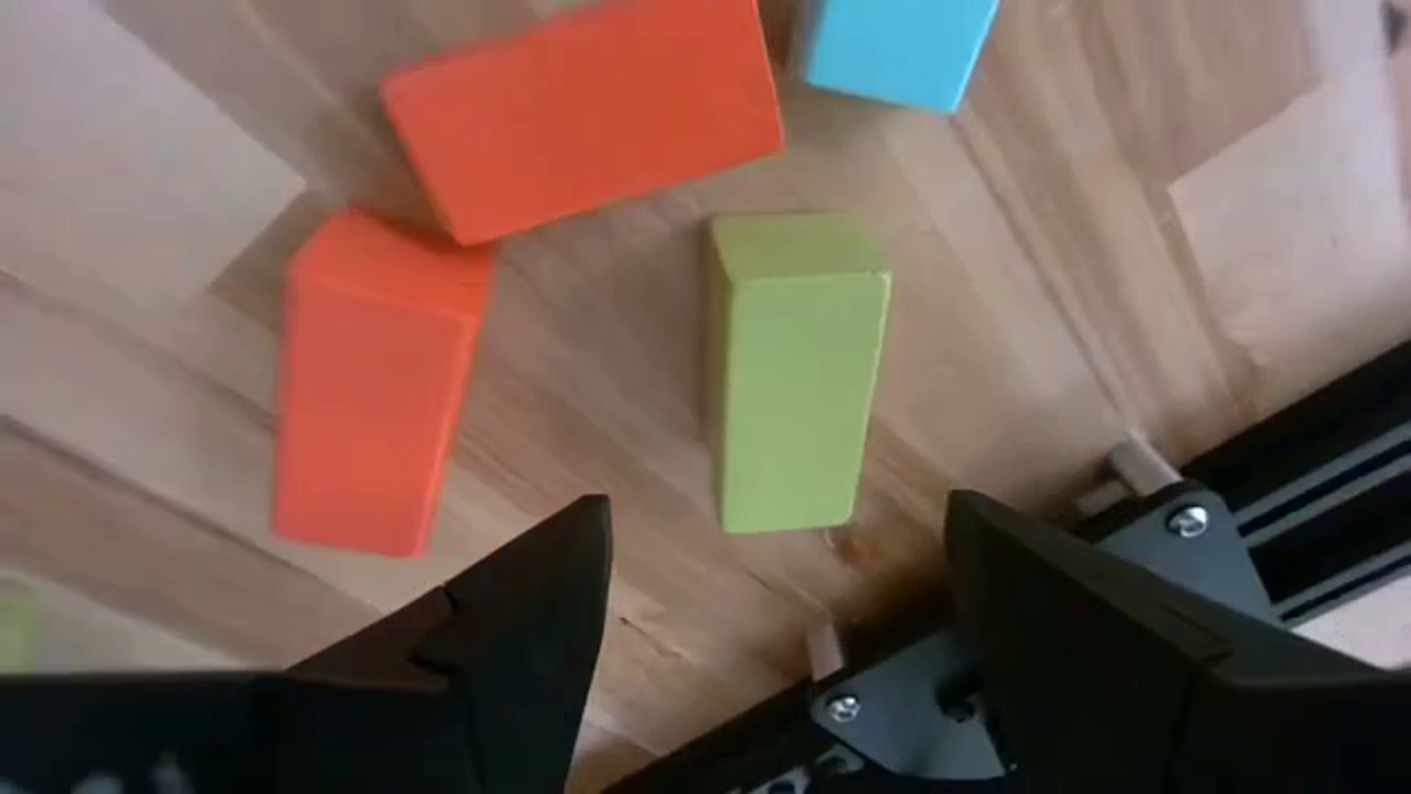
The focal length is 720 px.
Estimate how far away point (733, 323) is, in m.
0.12
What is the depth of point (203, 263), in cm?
13.8
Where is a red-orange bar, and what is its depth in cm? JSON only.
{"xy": [614, 102], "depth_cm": 11.5}
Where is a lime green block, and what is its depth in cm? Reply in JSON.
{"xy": [801, 274], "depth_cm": 12.2}
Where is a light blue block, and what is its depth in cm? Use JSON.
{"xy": [889, 51], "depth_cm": 11.7}
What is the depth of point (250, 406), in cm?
15.6
